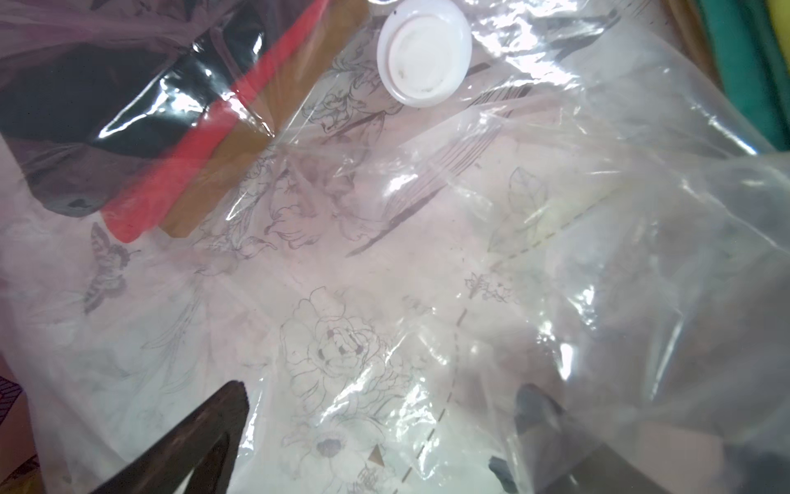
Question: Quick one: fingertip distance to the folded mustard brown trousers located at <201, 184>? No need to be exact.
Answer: Roughly 9in.

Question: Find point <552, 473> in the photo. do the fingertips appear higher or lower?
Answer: Higher.

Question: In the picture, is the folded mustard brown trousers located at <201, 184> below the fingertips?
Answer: No.

